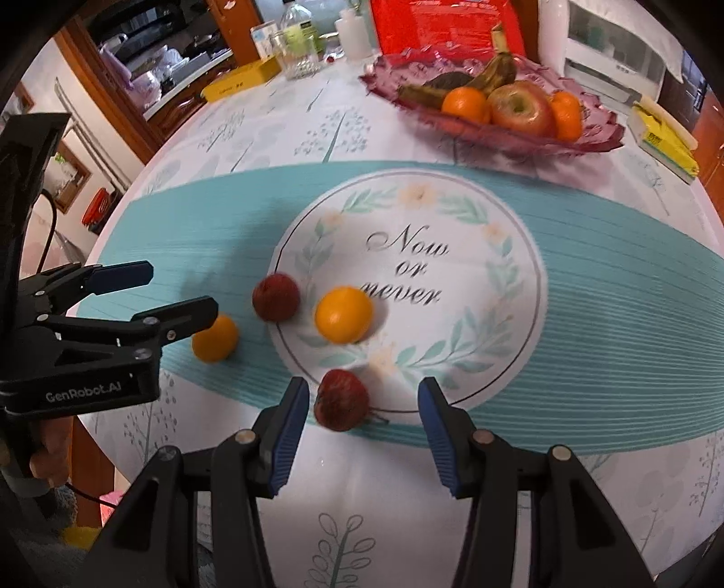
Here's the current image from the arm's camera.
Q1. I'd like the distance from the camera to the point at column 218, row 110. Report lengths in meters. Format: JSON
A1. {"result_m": 0.416}

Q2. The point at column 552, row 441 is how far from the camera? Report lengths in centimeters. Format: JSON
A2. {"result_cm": 12.5}

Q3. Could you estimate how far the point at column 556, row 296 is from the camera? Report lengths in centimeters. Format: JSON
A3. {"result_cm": 15.8}

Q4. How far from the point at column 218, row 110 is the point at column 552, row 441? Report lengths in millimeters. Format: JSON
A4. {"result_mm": 725}

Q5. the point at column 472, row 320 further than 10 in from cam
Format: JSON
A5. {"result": false}

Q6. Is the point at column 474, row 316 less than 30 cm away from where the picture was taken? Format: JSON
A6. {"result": true}

